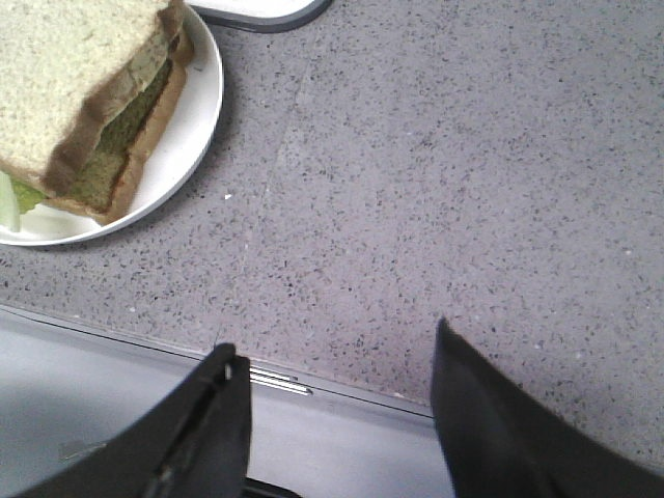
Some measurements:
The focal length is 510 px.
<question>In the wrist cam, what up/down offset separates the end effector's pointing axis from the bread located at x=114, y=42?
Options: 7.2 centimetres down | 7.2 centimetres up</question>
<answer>7.2 centimetres up</answer>
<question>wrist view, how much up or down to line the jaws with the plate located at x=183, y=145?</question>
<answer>1.7 centimetres up.</answer>
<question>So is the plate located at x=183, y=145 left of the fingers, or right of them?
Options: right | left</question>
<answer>left</answer>
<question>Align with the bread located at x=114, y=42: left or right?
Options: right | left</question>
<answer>left</answer>
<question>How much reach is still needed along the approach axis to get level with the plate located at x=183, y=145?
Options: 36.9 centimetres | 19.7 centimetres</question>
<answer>19.7 centimetres</answer>
